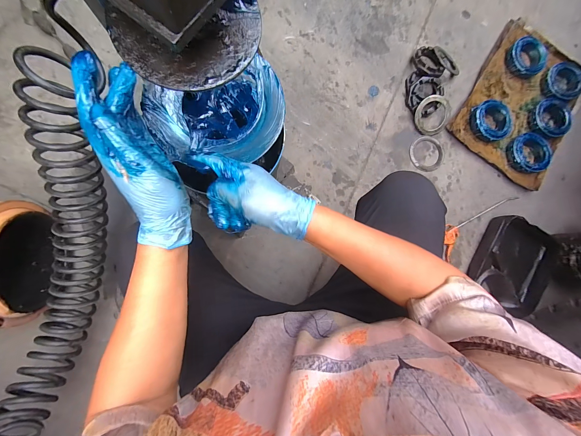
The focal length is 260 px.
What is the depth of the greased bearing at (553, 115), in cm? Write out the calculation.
Endpoints: (529, 118), (572, 118)
True span ≈ 15.3 cm
Apparent span = 572 - 529 = 43 px
Depth = focal length · true span / apparent span = 260 · 15.3 / 43 = 92.5 cm
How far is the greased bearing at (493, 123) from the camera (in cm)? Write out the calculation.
Endpoints: (468, 121), (512, 121)
True span ≈ 15.0 cm
Apparent span = 512 - 468 = 44 px
Depth = focal length · true span / apparent span = 260 · 15.0 / 44 = 88.6 cm
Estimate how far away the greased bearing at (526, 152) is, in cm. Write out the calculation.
Endpoints: (506, 152), (553, 152)
True span ≈ 16.2 cm
Apparent span = 553 - 506 = 47 px
Depth = focal length · true span / apparent span = 260 · 16.2 / 47 = 89.6 cm
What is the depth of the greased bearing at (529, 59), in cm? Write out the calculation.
Endpoints: (540, 42), (511, 73)
True span ≈ 15.7 cm
Apparent span = √((540 - 511)² + (73 - 42)²) = 42 px
Depth = focal length · true span / apparent span = 260 · 15.7 / 42 = 97.2 cm
